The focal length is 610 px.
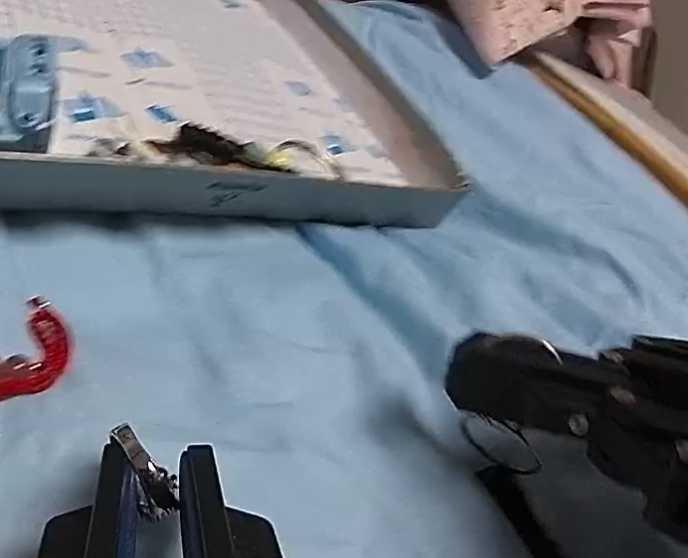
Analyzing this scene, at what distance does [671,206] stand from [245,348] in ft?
1.33

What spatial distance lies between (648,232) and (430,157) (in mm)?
158

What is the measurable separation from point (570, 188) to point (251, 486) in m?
0.32

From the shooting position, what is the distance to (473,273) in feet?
0.95

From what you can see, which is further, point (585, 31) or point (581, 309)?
point (585, 31)

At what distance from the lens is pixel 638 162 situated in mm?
529

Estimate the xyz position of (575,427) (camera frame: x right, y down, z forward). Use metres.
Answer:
(0.062, 0.036, 0.147)

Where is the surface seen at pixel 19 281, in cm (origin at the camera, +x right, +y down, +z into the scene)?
(-9.5, 0.0, 16.2)

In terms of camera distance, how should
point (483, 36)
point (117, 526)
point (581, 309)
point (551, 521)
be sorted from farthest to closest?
point (483, 36) > point (581, 309) > point (551, 521) > point (117, 526)

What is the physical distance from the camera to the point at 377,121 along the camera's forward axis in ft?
1.25

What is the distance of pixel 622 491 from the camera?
214mm

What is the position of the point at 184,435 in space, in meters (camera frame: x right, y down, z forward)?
(-0.040, 0.040, 0.150)

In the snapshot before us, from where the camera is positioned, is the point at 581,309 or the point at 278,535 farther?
the point at 581,309

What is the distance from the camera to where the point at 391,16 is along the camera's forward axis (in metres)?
0.54

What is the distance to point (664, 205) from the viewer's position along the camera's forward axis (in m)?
0.44

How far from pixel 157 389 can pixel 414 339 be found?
11.0 centimetres

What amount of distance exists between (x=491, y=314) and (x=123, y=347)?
161 millimetres

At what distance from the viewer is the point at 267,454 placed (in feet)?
0.51

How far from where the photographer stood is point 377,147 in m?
0.37

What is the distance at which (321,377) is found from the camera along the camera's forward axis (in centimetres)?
19.2

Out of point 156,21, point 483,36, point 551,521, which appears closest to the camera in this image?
point 551,521

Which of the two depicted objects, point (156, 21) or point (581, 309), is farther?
point (156, 21)

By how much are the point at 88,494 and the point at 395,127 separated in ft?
0.99
